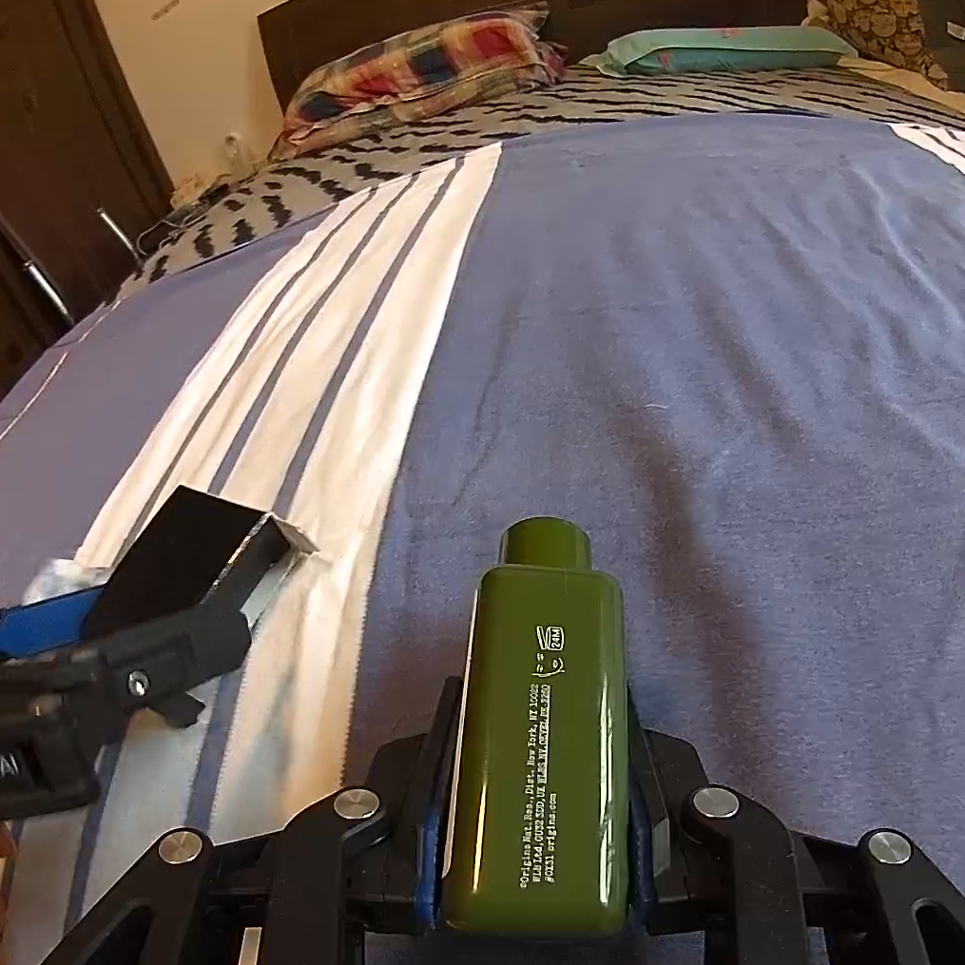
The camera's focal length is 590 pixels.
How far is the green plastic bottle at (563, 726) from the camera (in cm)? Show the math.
Actual size ≈ 2.5 cm
Edge pixels: (460, 726), (631, 726)
Size in the image = 631 − 460 = 171 px
Distance = focal length × actual size ÷ size in the image = 590 × 2.5 ÷ 171 = 8.6 cm
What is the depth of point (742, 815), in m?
0.069
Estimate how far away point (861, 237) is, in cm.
25.3
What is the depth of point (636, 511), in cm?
15.8
